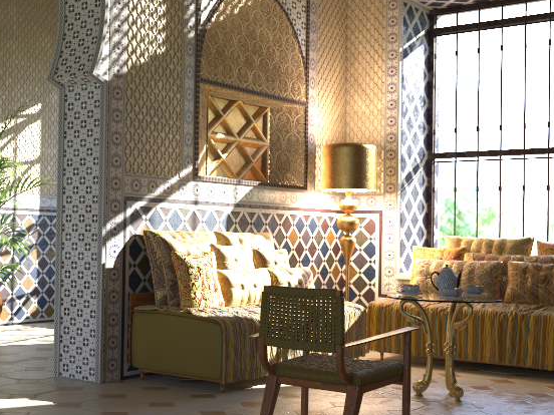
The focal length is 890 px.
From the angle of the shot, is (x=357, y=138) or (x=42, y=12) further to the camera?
(x=42, y=12)

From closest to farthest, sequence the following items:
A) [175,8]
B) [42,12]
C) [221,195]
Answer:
[175,8], [221,195], [42,12]

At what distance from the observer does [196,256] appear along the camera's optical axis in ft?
30.5

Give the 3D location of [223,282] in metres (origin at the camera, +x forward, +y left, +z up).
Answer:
(9.56, 0.58, -0.81)

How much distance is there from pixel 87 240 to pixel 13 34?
21.7 ft

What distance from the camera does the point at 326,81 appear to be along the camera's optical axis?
12771 mm

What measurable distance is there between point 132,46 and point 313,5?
12.6 ft

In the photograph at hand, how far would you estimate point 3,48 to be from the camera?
14.2 metres

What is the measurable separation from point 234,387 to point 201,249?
1569mm

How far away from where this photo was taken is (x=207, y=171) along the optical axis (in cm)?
1086

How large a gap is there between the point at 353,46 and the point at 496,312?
15.3 feet

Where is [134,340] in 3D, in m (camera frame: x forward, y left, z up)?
(9.18, 1.48, -1.39)

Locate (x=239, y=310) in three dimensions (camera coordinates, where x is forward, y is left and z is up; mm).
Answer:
(9335, 398, -1082)

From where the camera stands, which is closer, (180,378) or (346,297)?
(180,378)

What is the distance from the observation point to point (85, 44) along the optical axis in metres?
9.13

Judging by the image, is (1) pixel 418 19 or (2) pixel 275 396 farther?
(1) pixel 418 19

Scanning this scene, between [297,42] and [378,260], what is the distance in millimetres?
3281

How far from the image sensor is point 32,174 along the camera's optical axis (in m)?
14.7

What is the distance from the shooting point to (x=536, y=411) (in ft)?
27.1

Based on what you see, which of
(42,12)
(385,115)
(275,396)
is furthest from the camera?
(42,12)

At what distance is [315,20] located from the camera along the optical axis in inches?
493

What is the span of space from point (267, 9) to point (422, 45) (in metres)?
2.91

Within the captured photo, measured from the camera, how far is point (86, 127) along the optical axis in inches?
361
